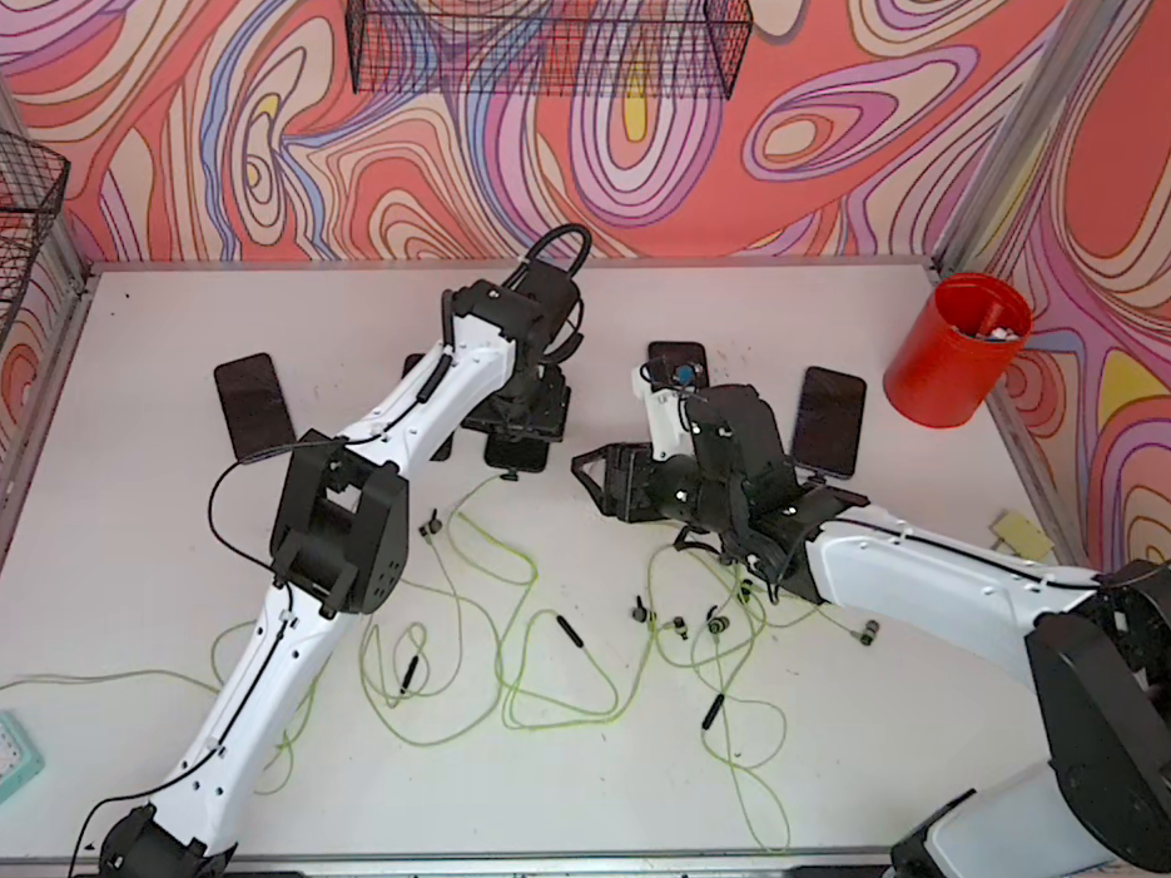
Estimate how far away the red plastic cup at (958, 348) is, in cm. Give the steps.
Physical size ≈ 18.5 cm
Endpoints: (916, 419), (1000, 276)
Size in the image = √((1000 − 916)² + (419 − 276)²) = 166 px
Focal length ≈ 920 px
Depth = focal length × physical size / size in the image = 920 × 18.5 / 166 = 102.5 cm
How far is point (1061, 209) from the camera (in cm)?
104.5
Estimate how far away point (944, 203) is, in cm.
119.9
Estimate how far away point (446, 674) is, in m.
0.88
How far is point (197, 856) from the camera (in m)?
0.65
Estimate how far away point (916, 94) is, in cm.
107.6
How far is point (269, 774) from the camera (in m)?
0.83
